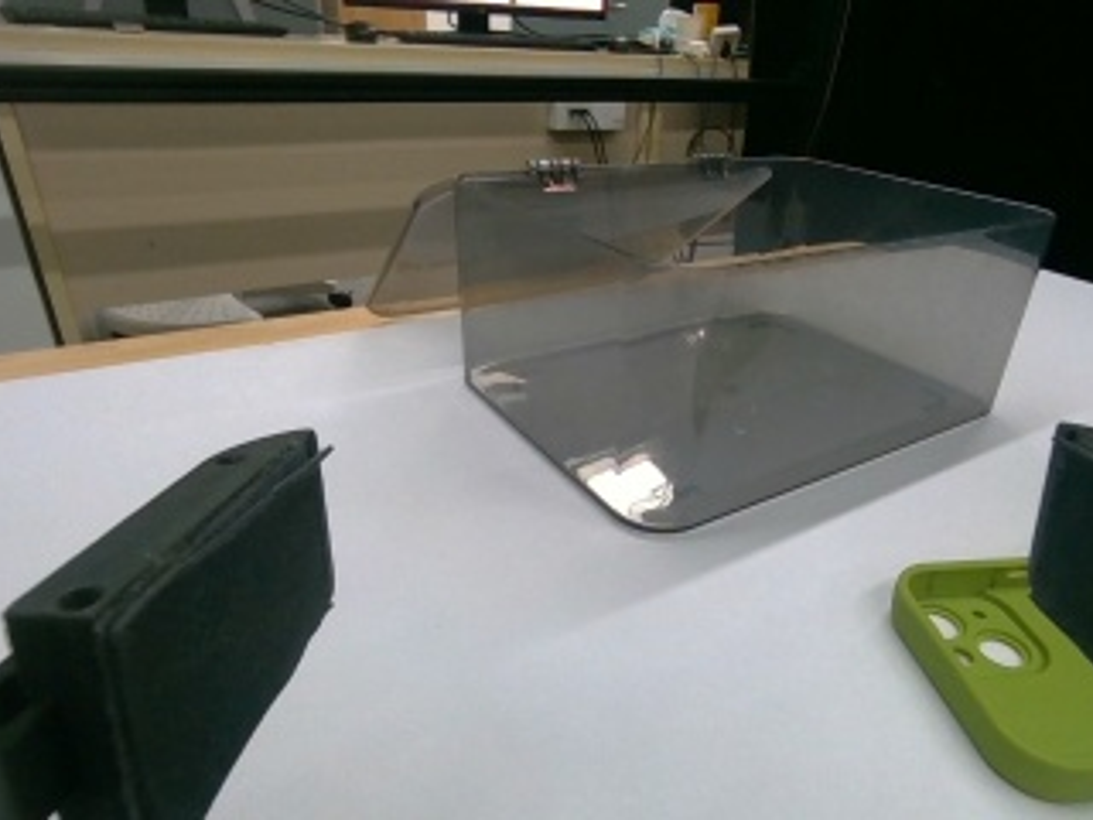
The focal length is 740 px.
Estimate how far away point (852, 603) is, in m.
0.235
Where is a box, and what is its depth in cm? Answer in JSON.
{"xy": [739, 316], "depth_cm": 23.2}
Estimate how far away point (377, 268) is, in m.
1.486
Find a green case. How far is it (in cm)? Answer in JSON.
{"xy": [1060, 736], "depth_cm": 18.7}
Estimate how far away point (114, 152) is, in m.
1.168
